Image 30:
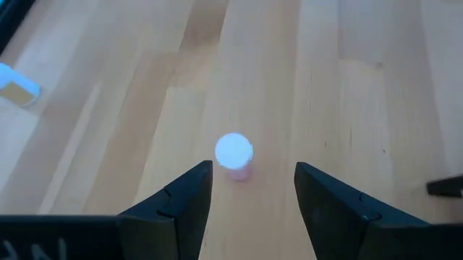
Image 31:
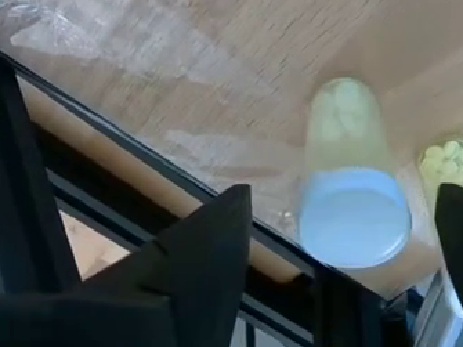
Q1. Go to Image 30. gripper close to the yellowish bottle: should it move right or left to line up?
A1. left

